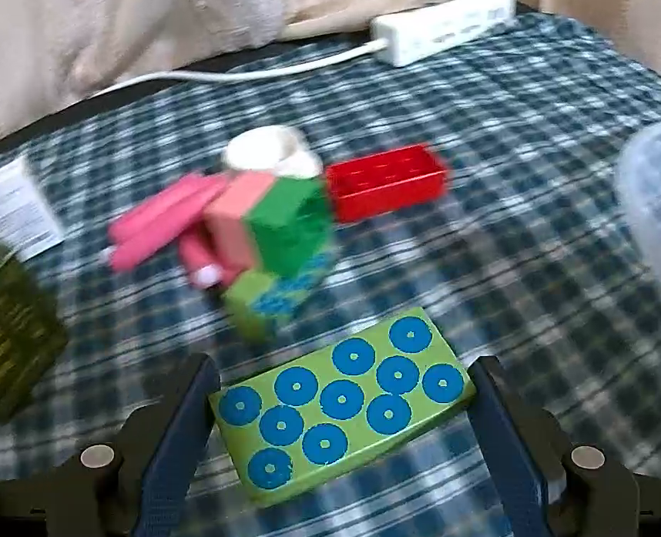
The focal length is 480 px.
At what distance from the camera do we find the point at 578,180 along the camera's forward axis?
26.9 centimetres

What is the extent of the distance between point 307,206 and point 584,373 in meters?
0.142

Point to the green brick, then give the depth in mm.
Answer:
[343, 409], 105 mm

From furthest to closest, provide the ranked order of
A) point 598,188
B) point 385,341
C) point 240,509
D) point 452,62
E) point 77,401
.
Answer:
1. point 452,62
2. point 598,188
3. point 77,401
4. point 240,509
5. point 385,341

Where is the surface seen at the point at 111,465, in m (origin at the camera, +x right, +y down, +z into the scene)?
(-0.038, 0.034, 0.071)

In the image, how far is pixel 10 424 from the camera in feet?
0.629

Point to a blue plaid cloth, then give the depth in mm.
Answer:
[532,255], 235 mm

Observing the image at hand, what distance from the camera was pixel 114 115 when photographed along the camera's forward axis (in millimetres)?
401

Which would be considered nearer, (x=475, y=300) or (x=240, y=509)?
(x=240, y=509)

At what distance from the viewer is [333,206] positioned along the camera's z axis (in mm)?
266

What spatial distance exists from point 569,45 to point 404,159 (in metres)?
0.306

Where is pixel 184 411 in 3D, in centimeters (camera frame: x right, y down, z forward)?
(-2.9, 2.9, 9.0)

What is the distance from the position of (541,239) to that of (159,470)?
8.93 inches

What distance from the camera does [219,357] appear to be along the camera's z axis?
21.4 centimetres

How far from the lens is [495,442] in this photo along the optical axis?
91 mm

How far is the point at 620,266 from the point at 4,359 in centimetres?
31.6

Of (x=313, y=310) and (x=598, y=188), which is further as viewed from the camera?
(x=598, y=188)

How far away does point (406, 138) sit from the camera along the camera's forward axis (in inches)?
12.57

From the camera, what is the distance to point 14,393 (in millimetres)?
193

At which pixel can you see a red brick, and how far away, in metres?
(387, 182), 0.258 metres
